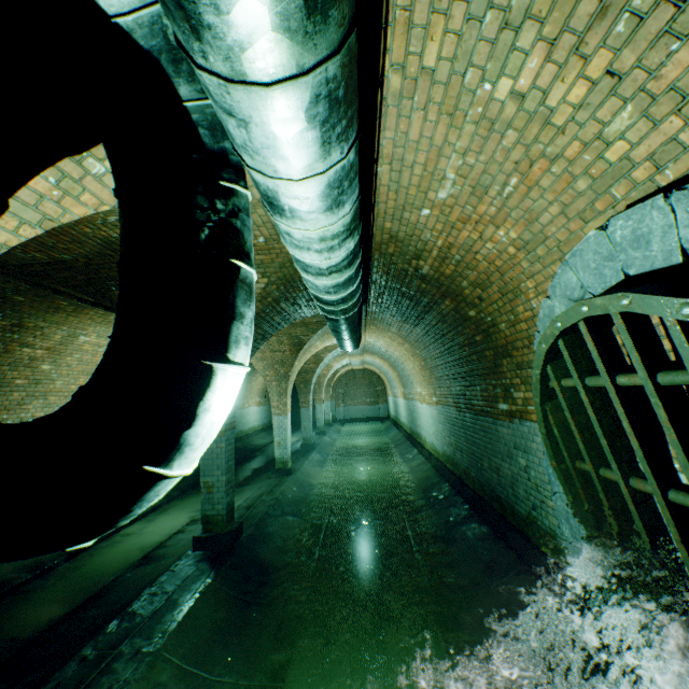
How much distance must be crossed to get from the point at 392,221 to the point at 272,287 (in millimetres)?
2272

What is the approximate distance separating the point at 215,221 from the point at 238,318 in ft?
1.46

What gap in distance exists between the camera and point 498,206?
2955 millimetres

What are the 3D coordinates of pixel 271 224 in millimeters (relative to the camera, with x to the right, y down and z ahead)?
(-835, -1379, 3957)

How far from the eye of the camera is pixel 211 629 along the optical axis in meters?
3.96

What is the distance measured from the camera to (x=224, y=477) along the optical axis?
5.88 m

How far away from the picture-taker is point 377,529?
7.25 metres

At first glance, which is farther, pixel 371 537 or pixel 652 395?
pixel 371 537

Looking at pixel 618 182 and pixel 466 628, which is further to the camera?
pixel 466 628

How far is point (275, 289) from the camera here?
5500mm

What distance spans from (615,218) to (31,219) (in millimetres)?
3494

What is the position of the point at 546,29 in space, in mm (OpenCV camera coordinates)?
(981, -1531, 1675)

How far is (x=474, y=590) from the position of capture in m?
4.55

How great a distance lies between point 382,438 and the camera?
1956 centimetres

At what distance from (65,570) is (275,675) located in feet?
17.8

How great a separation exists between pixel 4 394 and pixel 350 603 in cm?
783

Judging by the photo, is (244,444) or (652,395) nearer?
(652,395)

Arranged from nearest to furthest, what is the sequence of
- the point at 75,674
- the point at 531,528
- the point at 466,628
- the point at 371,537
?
the point at 75,674
the point at 466,628
the point at 531,528
the point at 371,537

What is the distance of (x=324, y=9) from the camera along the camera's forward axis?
96 centimetres

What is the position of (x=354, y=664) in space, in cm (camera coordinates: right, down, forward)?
(11, 343, 369)

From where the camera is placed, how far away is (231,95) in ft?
3.82

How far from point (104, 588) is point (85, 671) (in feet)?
8.63

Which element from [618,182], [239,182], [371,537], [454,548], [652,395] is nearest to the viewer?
[239,182]
